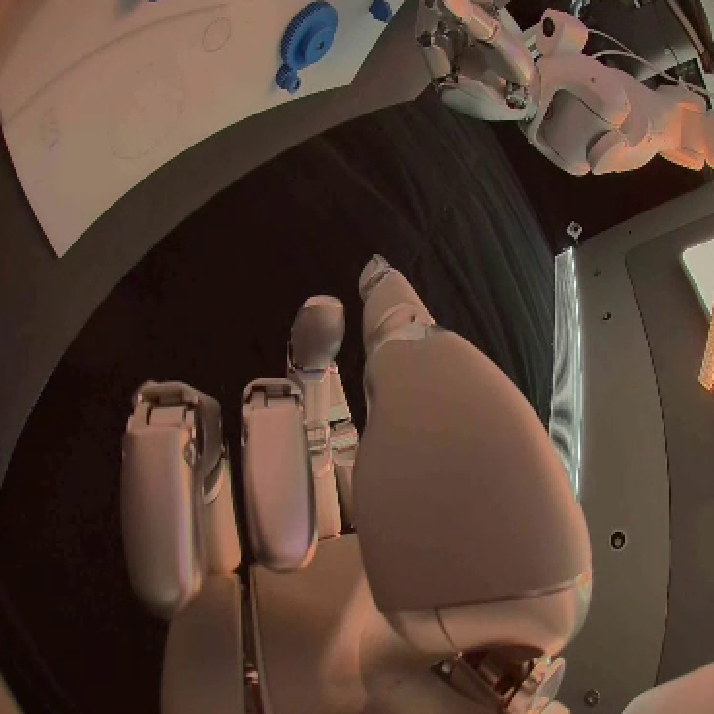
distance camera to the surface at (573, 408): 1.3 m
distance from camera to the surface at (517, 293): 1.3 m
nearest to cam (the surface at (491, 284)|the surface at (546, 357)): The surface at (491, 284)
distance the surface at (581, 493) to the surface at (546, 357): 0.7 m
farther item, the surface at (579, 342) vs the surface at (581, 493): The surface at (579, 342)
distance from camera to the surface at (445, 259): 0.9 m
